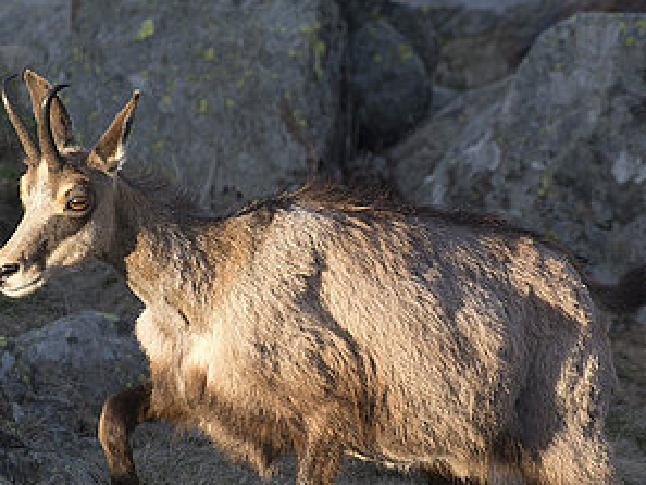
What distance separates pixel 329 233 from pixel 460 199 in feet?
20.5

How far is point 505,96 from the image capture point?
532 inches

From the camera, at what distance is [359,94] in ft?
47.4

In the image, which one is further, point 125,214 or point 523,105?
point 523,105

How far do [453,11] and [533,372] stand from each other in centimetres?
1141

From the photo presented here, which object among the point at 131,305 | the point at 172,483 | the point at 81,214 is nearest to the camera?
the point at 81,214

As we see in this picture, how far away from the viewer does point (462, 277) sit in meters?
6.97

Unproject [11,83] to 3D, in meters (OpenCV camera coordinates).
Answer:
(-3.05, -1.56, 14.12)

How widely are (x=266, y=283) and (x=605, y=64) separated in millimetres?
7338

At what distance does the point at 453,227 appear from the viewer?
720 centimetres

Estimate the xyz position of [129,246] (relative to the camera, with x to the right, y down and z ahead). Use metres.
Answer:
(-0.90, 0.02, 6.66)

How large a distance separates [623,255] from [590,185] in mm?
685

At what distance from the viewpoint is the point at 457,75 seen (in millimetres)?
16945

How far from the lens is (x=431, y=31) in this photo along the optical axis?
15.8 m

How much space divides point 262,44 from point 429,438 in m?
7.17

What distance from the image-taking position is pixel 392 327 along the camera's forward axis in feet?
21.9

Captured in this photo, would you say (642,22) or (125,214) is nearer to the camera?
(125,214)

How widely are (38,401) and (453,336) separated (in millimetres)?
3821

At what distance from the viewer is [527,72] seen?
13337 millimetres

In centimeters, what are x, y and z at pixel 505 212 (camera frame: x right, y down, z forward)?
(161, -27, 1279)

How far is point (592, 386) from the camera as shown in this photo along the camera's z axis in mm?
7069

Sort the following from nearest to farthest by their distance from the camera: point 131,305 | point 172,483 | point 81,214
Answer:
point 81,214 < point 172,483 < point 131,305

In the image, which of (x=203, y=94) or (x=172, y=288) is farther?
(x=203, y=94)
